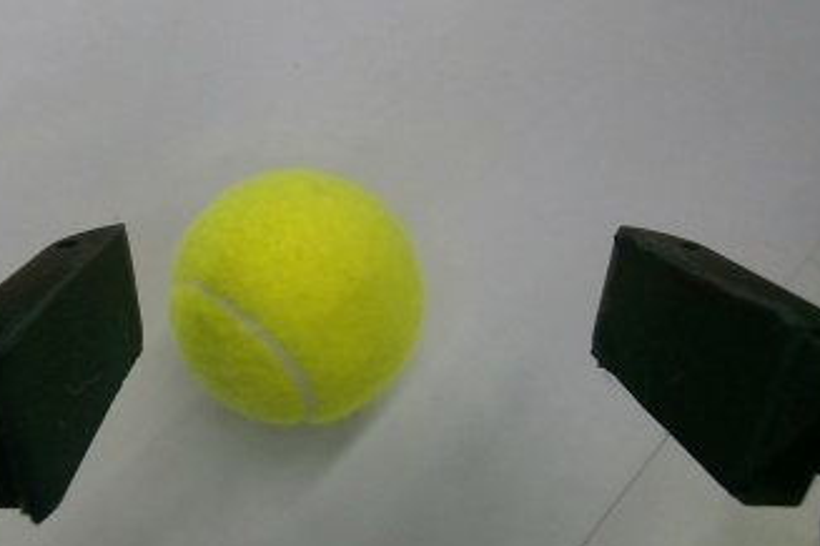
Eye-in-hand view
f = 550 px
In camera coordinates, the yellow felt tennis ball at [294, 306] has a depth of 11.5 centimetres.
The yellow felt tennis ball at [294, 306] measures 6.1 centimetres across.
